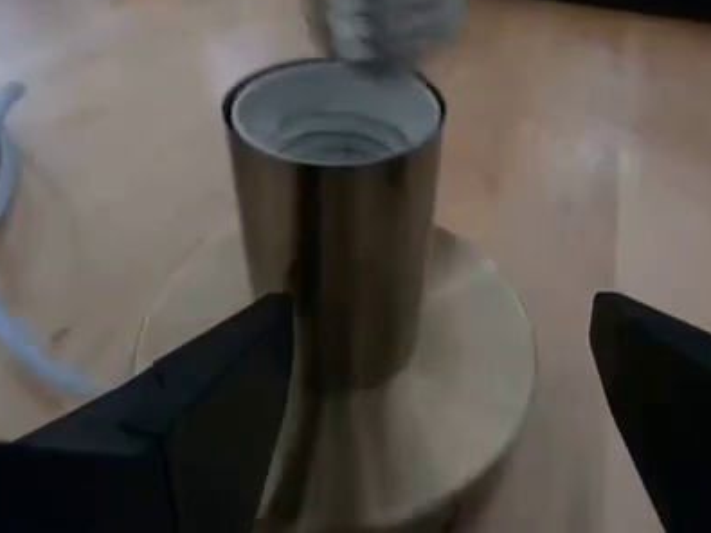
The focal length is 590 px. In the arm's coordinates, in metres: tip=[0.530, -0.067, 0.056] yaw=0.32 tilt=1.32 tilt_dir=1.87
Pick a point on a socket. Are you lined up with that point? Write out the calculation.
Socket: at (332, 227)
Where the gripper would land, going straight down: (420, 433)
Error right in the image ≈ -0.022 m
Error up in the image ≈ 0.005 m
Image right, in the arm's axes = (cos(yaw), sin(yaw)) = (cos(0.32), sin(0.32)) = (0.949, 0.315)
Image up, in the arm's axes = (-sin(yaw), cos(yaw)) = (-0.315, 0.949)
Move = error right · image right + error up · image up = -0.022 · (0.949, 0.315) + 0.005 · (-0.315, 0.949) = (-0.022, -0.002) m
Goal = tip + move = (0.530, -0.067) + (-0.022, -0.002) = (0.508, -0.069) m
Length of the move = √((-0.022)² + (-0.002)²) = 0.022 m
Lined up (within 0.02 m)? 0.022 ≥ 0.02, so no
